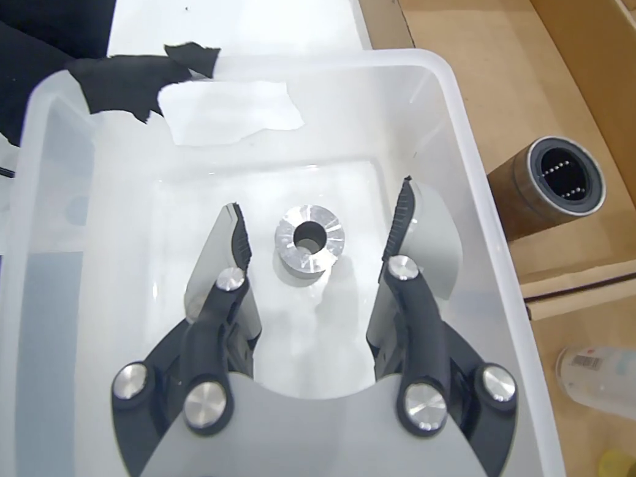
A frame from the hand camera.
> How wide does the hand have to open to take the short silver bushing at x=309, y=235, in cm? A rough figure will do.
about 4 cm
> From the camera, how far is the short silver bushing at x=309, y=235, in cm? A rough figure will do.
about 17 cm
